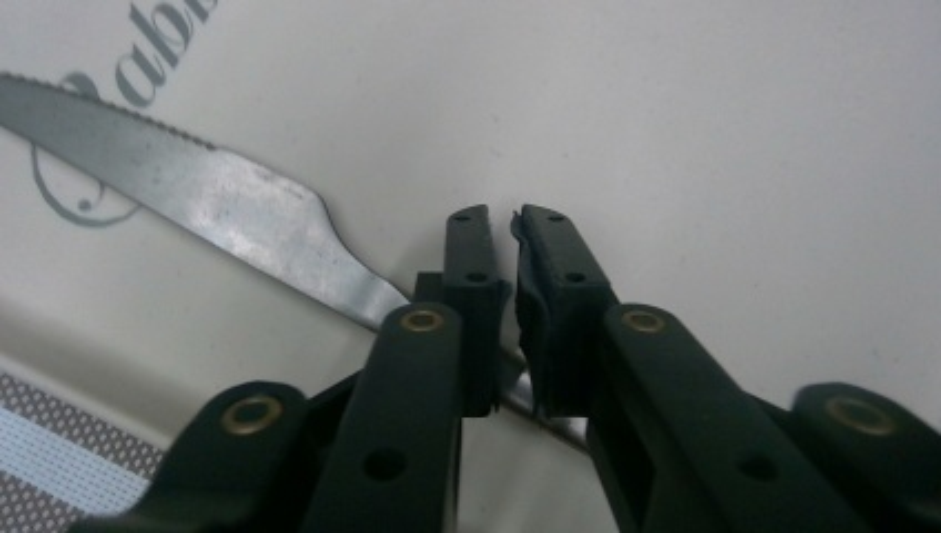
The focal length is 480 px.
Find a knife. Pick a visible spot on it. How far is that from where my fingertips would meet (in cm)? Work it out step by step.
Where the fingertips would meet: at (513, 275), depth: about 11.2 cm
Knife: at (209, 205), depth: about 11.2 cm
Forward = object depth - fingertip depth = 11.2 - 11.2 = 0.0 cm
Right of the fingertips: about -7.1 cm
Down from the fingertips: about -1.6 cm
Total distance = sqrt(forward^2 + right^2 + down^2) = sqrt(0.0^2 + (-7.1)^2 + (-1.6)^2) = 7.3 cm
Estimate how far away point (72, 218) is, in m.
0.109
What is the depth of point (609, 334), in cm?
7.1
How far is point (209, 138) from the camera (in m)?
0.114
